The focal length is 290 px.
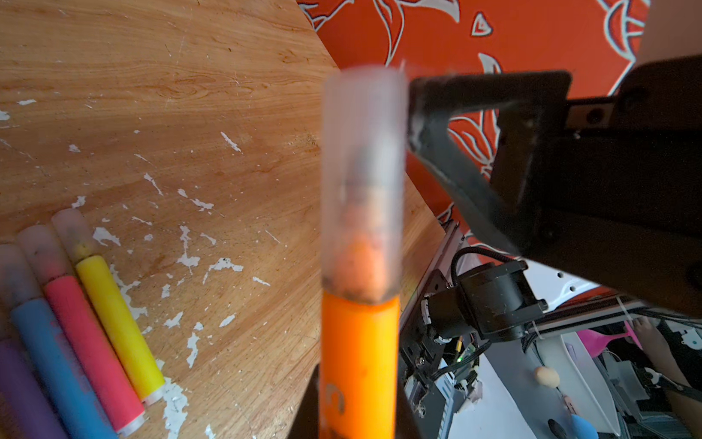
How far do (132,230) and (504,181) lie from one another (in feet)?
0.853

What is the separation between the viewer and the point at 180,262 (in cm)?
24.1

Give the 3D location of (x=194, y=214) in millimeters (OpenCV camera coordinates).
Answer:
(-145, -5, 266)

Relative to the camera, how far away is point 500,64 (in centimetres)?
56.2

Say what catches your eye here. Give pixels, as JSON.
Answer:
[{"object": "orange pen", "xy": [359, 367]}, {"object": "clear cap", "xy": [361, 166]}]

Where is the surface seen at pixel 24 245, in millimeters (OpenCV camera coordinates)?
(-203, 15, 178)

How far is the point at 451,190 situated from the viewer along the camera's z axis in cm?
9.0

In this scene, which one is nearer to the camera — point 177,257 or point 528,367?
point 177,257

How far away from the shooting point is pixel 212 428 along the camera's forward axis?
0.209 m

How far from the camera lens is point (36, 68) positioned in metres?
0.227

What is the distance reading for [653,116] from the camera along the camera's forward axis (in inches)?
3.49

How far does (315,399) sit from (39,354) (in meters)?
0.185

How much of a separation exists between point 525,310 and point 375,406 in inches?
14.05

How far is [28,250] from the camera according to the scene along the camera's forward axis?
6.99 inches

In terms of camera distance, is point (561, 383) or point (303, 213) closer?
point (303, 213)

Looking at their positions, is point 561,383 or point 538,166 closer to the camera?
point 538,166

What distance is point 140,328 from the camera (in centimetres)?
20.5

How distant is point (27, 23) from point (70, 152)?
0.120 m
